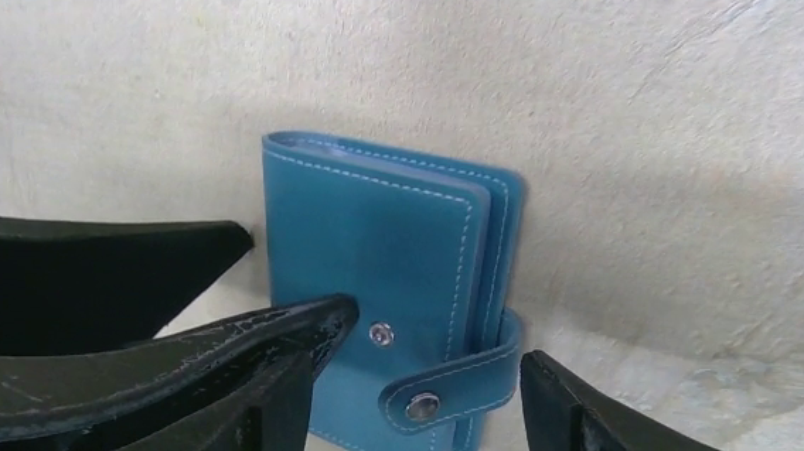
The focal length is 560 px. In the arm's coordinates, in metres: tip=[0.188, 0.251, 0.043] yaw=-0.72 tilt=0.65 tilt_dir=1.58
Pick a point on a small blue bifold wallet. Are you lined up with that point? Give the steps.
Small blue bifold wallet: pixel (405, 231)
Where the gripper would land if it went straight down: (415, 361)
Gap right in the picture ≈ -0.009 m
Gap up in the picture ≈ 0.032 m
Picture right, in the arm's axes = (cos(yaw), sin(yaw)) = (cos(-0.72), sin(-0.72)) = (0.752, -0.659)
Picture up, in the arm's axes = (-sin(yaw), cos(yaw)) = (0.659, 0.752)
Move = gap right × picture right + gap up × picture up = -0.009 × (0.752, -0.659) + 0.032 × (0.659, 0.752) = (0.014, 0.030) m
Target = tip + move = (0.188, 0.251) + (0.014, 0.030) = (0.202, 0.281) m
Length of the move = √(0.014² + 0.030²) = 0.033 m
Lined up (within 0.02 m)? 0.033 ≥ 0.02, so no
